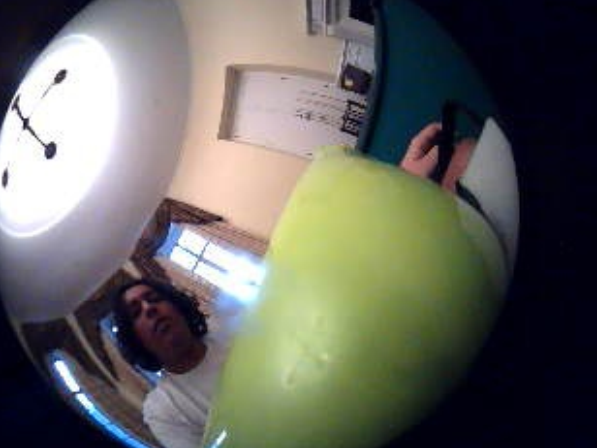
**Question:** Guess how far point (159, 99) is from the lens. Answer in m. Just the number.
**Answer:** 1.43

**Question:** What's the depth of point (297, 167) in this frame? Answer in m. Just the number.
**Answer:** 2.66

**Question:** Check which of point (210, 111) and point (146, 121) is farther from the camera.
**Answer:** point (210, 111)

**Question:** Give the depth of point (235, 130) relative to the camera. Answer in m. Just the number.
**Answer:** 2.55

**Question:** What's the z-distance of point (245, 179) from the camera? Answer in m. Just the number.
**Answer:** 2.63

